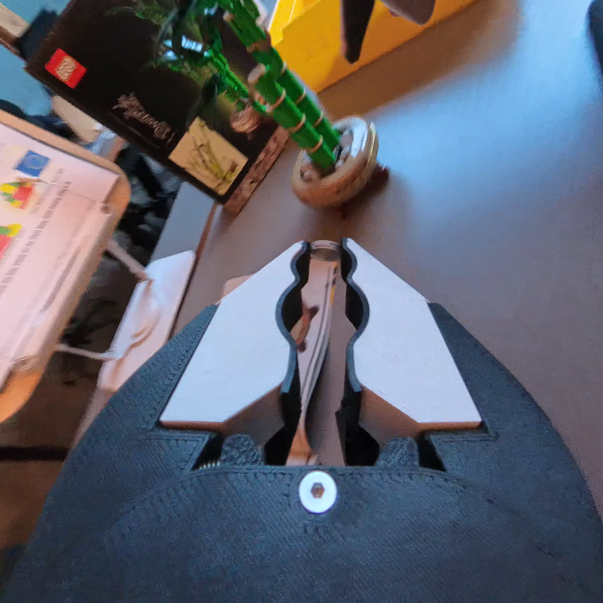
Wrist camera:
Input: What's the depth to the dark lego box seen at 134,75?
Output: 34.7 cm.
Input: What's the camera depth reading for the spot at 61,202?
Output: 39.7 cm or so.
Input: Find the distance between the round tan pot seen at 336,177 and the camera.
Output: It's about 28.1 cm away.
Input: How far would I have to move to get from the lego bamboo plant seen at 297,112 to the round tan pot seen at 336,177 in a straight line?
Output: About 6.3 cm apart.
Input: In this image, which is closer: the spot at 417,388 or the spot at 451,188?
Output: The closer one is the spot at 417,388.
